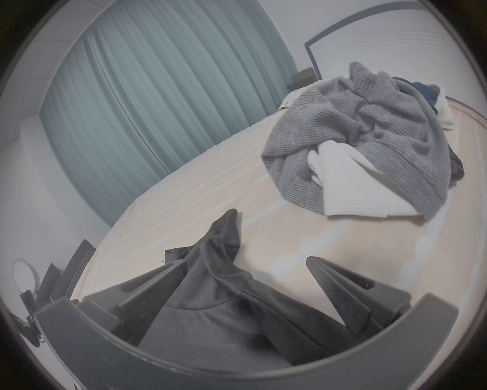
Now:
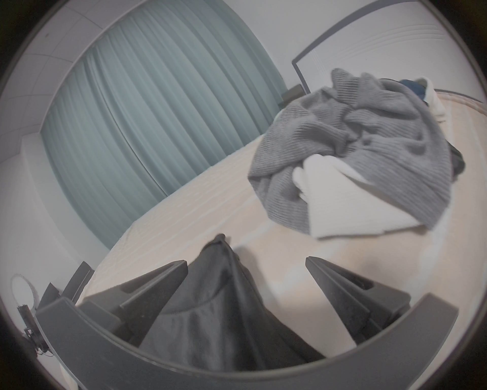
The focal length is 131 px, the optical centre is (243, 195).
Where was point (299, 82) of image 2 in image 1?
[310, 66]
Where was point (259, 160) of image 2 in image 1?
[274, 140]
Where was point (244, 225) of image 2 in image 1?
[256, 202]
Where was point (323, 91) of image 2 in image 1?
[339, 81]
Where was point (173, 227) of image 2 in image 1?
[179, 203]
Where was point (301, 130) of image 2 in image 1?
[319, 116]
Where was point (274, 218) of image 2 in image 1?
[286, 196]
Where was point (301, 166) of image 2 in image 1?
[316, 150]
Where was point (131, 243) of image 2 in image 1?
[135, 220]
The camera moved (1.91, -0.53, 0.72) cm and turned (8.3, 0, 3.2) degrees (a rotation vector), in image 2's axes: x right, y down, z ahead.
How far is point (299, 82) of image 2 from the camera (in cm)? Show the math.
In image 1: (310, 66)
Lens distortion: too large to triangulate
Depth by eye ≈ 88.5 cm
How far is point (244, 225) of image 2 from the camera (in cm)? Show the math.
In image 1: (256, 202)
Lens distortion: small
Without the rotation = (256, 202) rotated by (-8.3, 0, -3.2) degrees = (257, 221)
Shift in x = 257 - 244 = 13 px
Pixels from centre = 257 - 243 = 14 px
Depth = (focal length × move right - pixels from centre × move ahead) / shift = (131 × 1.91 - 14 × 0.72) / 13 = (250.21 - 10.08) / 13 = 240.13 / 13 = 18.5 cm
